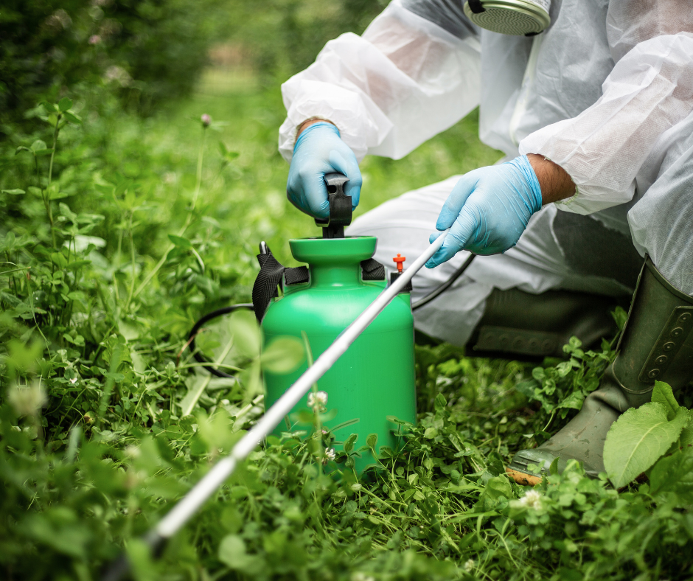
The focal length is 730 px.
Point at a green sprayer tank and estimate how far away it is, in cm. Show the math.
Location: (366, 358)
Edge pixels: (312, 239), (374, 460)
Size in the image = √((374 - 312)² + (460 - 239)²) = 230 px
True size ≈ 28.5 cm
Depth = focal length · true size / size in the image = 730 · 28.5 / 230 = 90.5 cm
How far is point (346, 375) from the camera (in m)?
0.884
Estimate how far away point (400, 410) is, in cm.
92.6
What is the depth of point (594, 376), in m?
1.016
